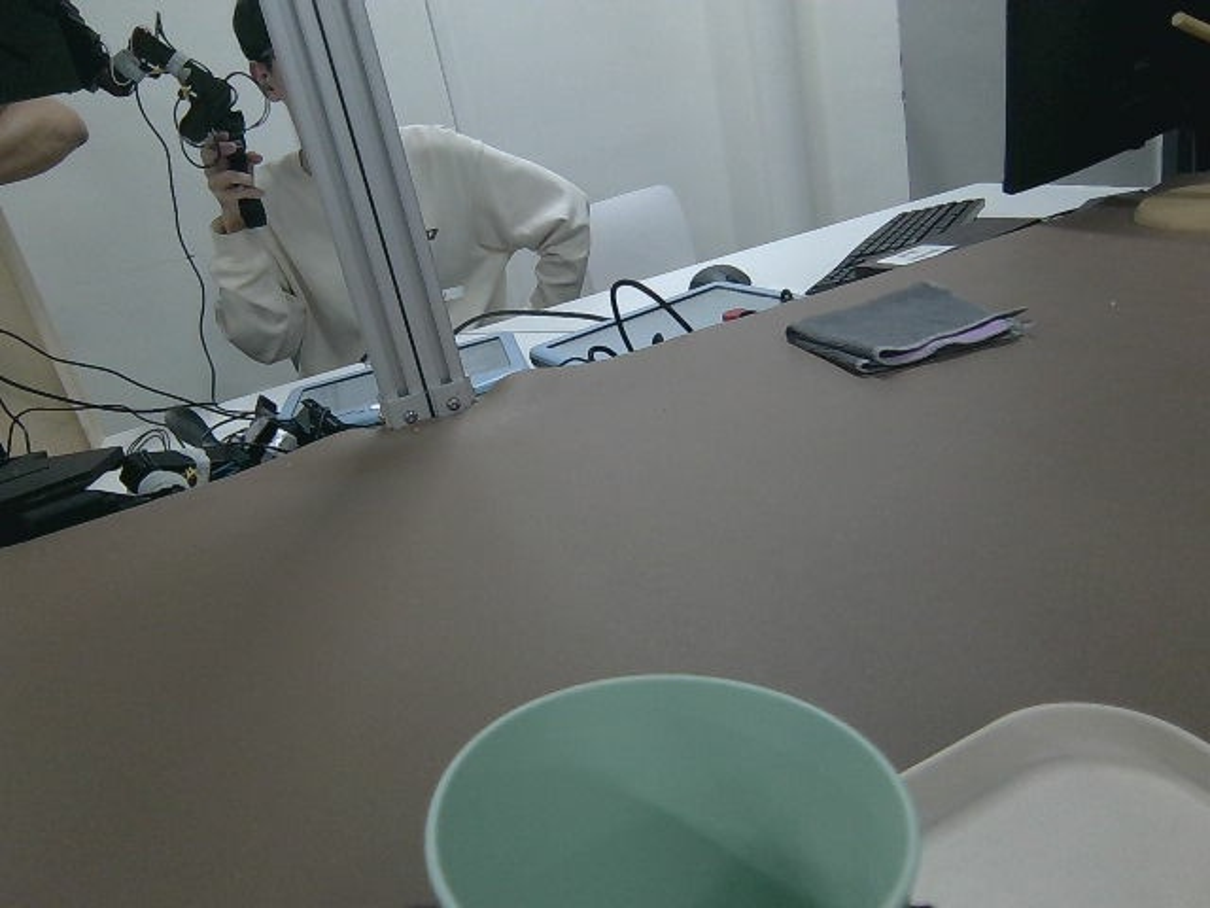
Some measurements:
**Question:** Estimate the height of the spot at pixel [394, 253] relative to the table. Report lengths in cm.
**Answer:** It's 12 cm up.

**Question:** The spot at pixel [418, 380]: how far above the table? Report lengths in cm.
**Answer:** It's 3 cm up.

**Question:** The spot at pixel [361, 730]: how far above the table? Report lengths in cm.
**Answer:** It's 0 cm up.

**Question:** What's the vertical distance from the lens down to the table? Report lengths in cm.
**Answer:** It's 21 cm up.

